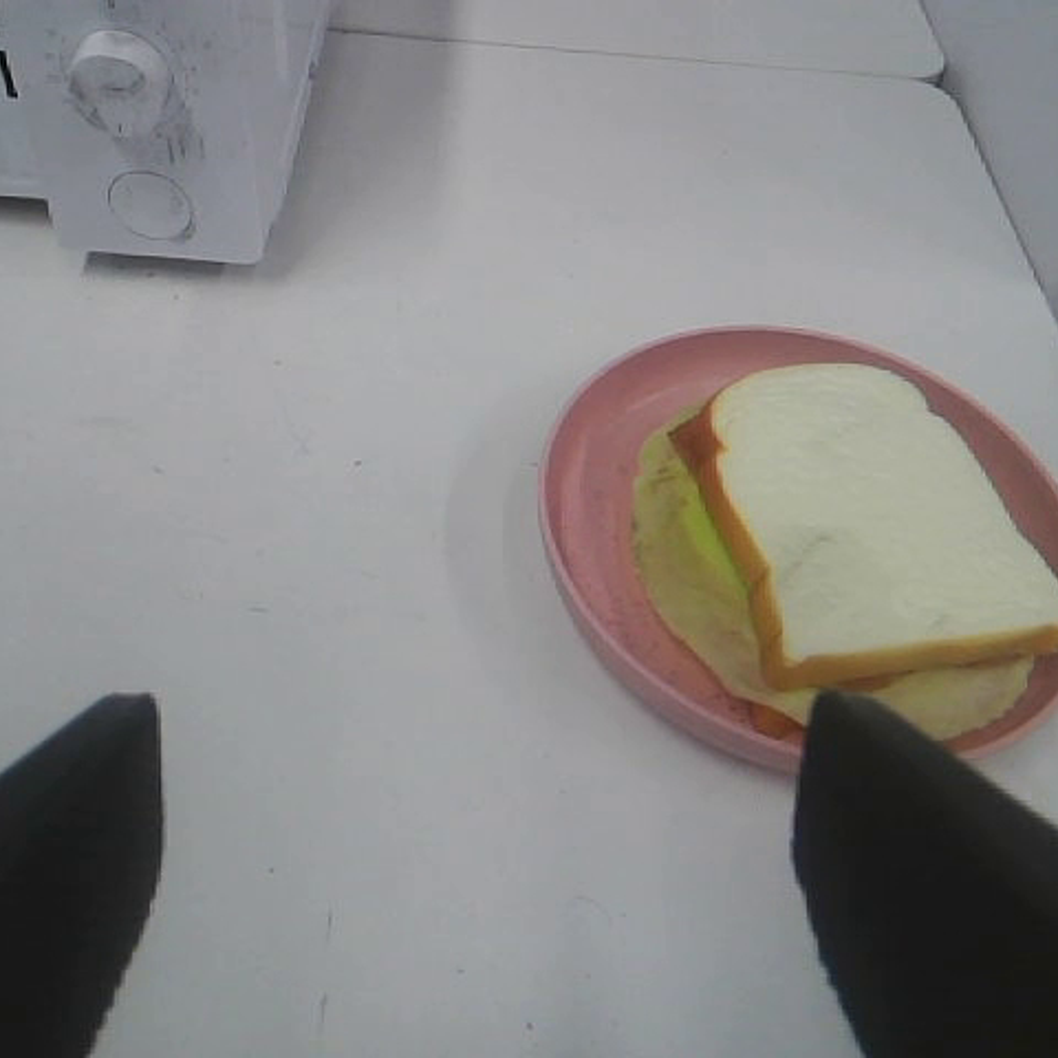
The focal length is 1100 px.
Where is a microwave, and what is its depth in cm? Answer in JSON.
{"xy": [144, 115], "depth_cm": 43.5}
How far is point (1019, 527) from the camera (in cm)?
43.5
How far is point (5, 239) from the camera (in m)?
0.537
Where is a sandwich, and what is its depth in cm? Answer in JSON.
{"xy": [825, 541], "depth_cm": 38.6}
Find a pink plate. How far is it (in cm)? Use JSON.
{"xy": [668, 375], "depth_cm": 47.9}
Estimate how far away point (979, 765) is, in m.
0.394
